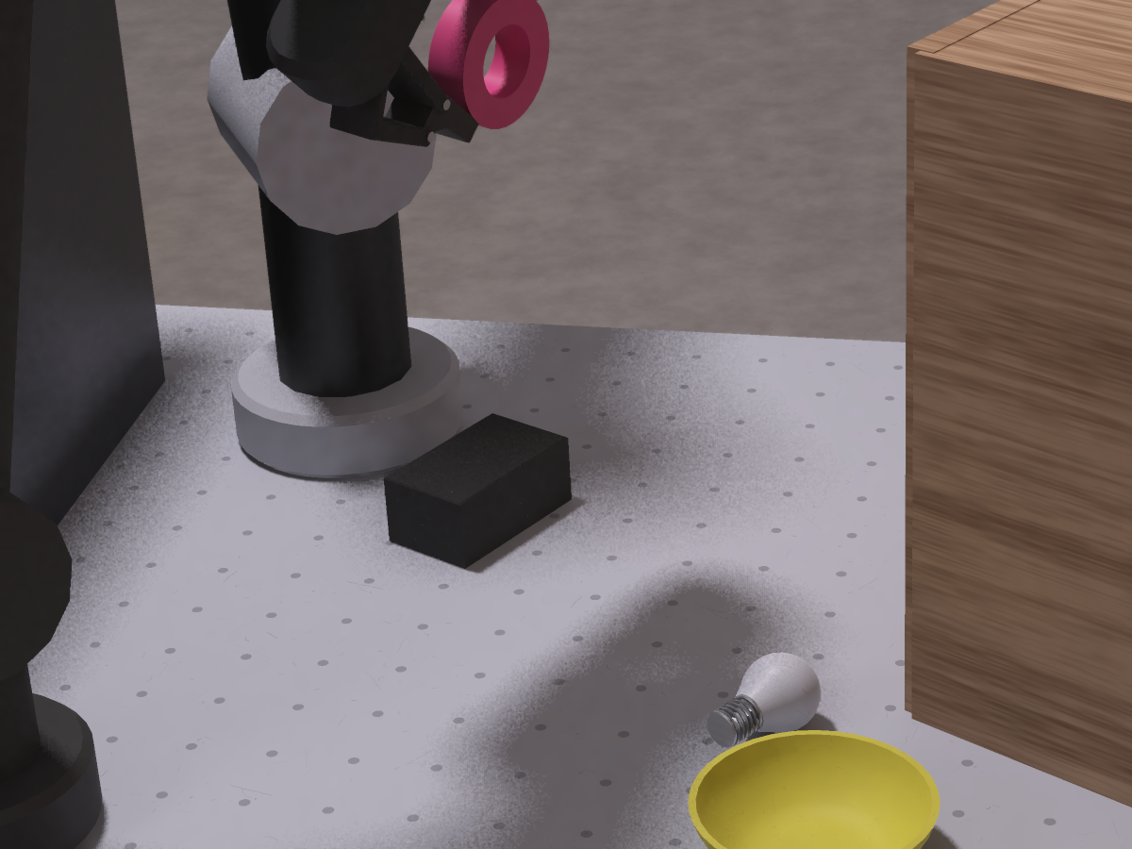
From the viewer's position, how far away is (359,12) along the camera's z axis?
3.544ft

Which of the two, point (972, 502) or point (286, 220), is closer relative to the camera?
point (972, 502)

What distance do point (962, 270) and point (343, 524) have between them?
40.3cm

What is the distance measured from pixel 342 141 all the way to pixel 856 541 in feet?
1.011

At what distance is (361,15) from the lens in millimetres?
1080

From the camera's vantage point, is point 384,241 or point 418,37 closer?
point 384,241

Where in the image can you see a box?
(477, 490)

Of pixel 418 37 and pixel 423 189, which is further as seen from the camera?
pixel 418 37

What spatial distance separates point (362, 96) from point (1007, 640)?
338 millimetres

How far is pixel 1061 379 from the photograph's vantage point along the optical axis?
3.466 feet

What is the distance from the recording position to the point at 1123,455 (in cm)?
105.0

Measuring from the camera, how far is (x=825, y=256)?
3.442 m

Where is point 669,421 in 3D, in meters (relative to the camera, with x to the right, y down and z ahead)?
(0.053, -0.002, 1.435)

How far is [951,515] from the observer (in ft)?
3.677

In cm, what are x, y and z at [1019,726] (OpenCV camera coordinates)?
(18.5, 12.3, 114.0)

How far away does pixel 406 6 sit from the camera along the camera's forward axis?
109.2 cm

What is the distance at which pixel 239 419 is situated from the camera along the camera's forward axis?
1.419 meters

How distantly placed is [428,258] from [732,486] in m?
2.159
